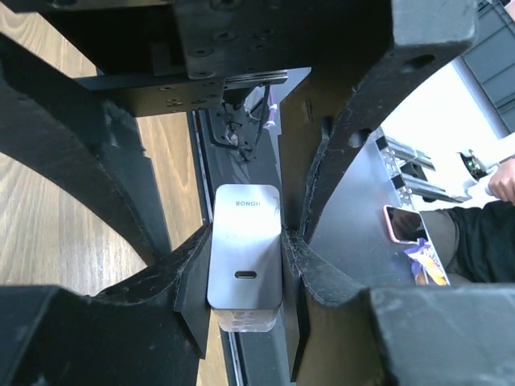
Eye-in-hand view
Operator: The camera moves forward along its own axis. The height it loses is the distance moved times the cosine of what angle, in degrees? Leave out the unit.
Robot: 48
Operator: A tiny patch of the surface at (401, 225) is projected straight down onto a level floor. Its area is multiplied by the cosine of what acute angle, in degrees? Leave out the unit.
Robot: 2
